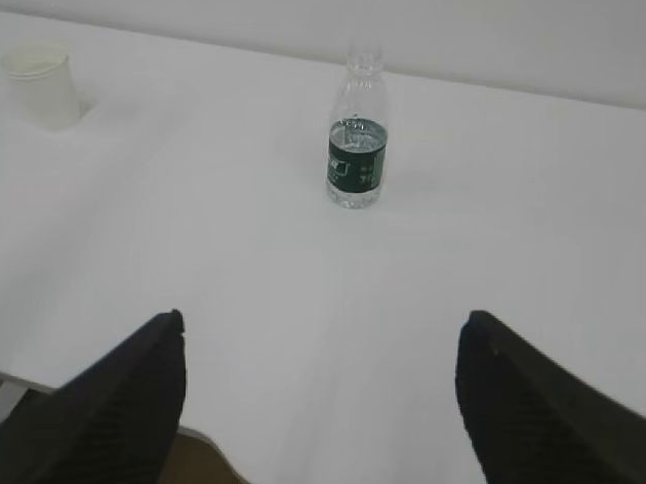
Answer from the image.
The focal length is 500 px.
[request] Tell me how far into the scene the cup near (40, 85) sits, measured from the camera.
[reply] The camera is 580 mm from the cup near (40, 85).
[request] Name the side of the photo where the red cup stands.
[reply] The cup is on the left side, but it is white, not red.
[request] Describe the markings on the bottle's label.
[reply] White lettering on dark green
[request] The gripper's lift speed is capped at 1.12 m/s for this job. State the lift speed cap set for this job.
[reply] 1.12 m/s
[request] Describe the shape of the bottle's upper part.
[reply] Tapers to a narrow neck
